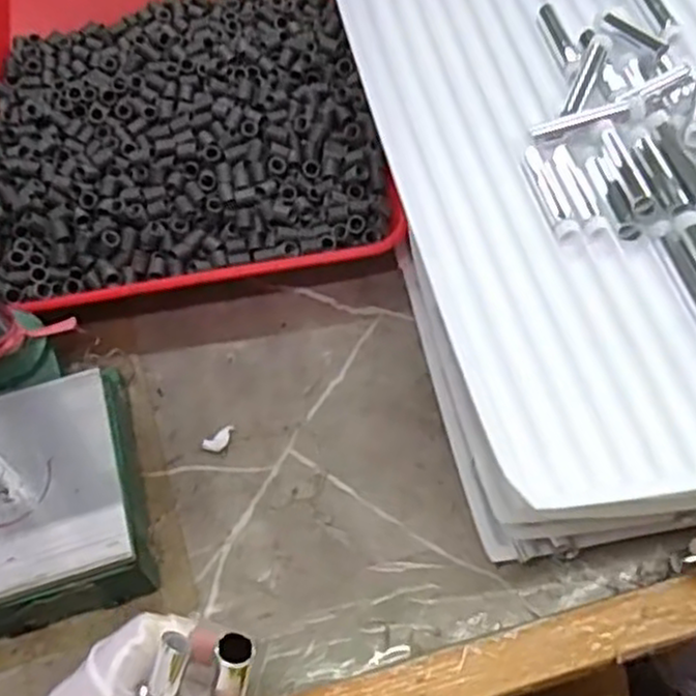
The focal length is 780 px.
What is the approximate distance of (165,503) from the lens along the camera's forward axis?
0.464 metres

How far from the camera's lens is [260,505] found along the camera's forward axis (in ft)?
1.513

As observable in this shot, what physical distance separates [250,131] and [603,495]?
353mm

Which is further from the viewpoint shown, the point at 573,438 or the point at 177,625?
the point at 573,438

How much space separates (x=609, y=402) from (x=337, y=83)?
0.323m

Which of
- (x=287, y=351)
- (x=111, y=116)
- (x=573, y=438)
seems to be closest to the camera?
(x=573, y=438)

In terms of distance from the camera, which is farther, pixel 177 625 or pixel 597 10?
pixel 597 10

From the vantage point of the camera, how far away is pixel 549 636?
0.392 m

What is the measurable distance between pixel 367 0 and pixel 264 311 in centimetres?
22.1

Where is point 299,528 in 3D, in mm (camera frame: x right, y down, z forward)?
(-28, 105, 452)

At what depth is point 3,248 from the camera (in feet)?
1.751

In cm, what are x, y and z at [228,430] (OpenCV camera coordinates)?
(-7.5, 5.1, 48.6)

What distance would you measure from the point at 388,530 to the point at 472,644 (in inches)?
3.21

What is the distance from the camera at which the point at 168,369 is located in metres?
0.516

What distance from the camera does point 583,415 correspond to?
37.6cm

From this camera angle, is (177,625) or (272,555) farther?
(272,555)

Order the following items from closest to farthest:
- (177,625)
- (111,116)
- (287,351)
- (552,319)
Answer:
(177,625), (552,319), (287,351), (111,116)

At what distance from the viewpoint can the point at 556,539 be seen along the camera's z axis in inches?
16.69

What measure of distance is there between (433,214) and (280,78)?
0.701 feet

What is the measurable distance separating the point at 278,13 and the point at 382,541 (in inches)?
16.50

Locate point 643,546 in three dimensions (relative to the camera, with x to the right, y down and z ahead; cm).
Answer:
(16.4, 11.0, 43.6)

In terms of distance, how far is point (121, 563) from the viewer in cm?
39.9

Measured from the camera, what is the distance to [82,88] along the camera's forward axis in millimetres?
600
